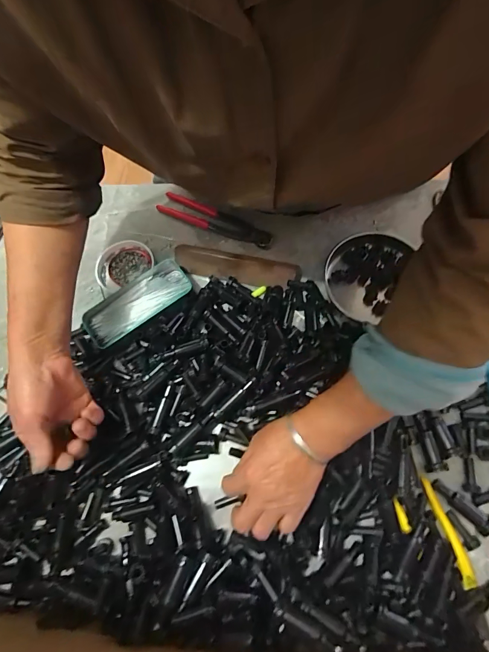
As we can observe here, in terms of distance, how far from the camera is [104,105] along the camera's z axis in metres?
0.225

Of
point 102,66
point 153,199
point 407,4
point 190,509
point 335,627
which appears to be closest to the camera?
point 407,4

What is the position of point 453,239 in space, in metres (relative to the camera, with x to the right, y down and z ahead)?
(0.141, -0.058, 0.235)

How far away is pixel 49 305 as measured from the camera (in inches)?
14.55

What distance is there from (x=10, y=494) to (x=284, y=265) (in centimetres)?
45.2

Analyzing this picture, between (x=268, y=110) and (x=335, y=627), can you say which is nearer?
(x=268, y=110)

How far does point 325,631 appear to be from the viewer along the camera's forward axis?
0.320 metres

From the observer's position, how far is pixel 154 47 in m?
0.192

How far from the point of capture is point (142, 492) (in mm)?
422

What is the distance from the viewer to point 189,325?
0.476 metres

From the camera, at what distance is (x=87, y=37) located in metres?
0.187

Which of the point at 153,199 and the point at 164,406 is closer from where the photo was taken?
the point at 164,406

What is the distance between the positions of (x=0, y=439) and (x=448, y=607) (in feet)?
1.787

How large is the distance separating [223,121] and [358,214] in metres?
0.387

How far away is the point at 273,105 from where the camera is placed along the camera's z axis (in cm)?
21.0

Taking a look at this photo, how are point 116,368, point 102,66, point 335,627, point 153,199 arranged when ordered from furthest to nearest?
1. point 153,199
2. point 116,368
3. point 335,627
4. point 102,66

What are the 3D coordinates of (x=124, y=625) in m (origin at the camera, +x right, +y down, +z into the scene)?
(-0.118, 0.294, 0.343)

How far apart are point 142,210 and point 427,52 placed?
0.506m

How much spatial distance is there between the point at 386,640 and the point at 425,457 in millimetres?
183

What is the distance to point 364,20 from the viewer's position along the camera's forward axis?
163 millimetres

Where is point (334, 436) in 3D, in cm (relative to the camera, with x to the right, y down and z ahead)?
(8.3, 10.1, 32.1)

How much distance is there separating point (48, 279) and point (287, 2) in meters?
0.321

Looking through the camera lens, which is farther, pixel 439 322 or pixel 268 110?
pixel 439 322
